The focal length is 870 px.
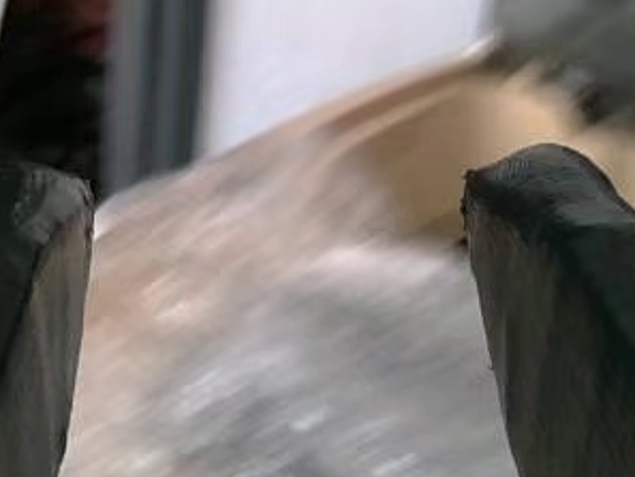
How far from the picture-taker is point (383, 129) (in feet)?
1.254

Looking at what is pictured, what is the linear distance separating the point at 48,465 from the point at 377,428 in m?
0.123

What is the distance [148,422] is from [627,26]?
14.15 inches

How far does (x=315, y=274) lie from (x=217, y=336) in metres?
0.030

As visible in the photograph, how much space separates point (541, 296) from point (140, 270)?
18.8cm

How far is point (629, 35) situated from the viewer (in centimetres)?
46.5

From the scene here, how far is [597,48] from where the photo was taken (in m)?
0.474

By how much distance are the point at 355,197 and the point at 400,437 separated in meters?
0.090

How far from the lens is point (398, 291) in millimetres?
217

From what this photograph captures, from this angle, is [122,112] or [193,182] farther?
[122,112]

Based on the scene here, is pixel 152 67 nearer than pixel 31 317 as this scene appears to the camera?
No

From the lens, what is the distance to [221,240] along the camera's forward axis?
0.255 meters

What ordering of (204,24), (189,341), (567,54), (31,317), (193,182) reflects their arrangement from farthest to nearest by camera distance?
(204,24) > (567,54) > (193,182) > (189,341) > (31,317)

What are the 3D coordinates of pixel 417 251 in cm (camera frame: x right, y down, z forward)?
(2.5, 0.3, 23.1)

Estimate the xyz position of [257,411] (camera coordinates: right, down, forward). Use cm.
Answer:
(-1.5, 3.9, 20.3)

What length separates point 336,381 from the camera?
202mm

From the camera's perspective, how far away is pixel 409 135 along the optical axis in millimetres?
401

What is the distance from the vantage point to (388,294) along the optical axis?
218mm

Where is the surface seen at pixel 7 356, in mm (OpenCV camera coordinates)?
(-22, 8, 61)

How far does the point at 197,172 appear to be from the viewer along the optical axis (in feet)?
0.965

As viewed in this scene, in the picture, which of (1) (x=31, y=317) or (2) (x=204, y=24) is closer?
(1) (x=31, y=317)

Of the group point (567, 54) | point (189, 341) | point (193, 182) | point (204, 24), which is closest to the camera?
point (189, 341)

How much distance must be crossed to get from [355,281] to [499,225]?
0.428 feet
